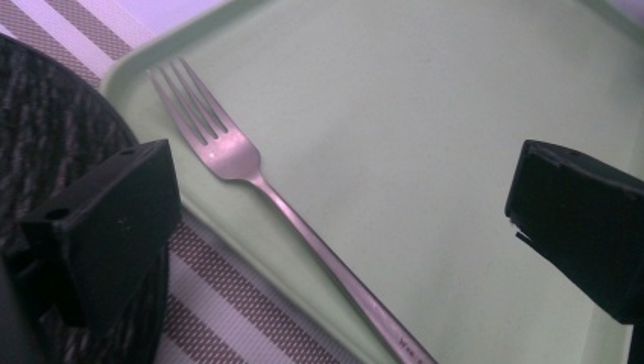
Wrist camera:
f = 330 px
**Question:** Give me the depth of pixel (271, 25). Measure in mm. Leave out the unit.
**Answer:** 193

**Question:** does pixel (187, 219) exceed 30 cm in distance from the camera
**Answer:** No

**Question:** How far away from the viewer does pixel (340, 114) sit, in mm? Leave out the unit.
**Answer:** 181

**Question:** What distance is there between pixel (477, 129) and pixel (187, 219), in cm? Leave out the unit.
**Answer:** 17.3

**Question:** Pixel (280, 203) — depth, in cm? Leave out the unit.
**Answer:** 14.9

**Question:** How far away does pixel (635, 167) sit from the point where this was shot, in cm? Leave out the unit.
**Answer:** 22.8

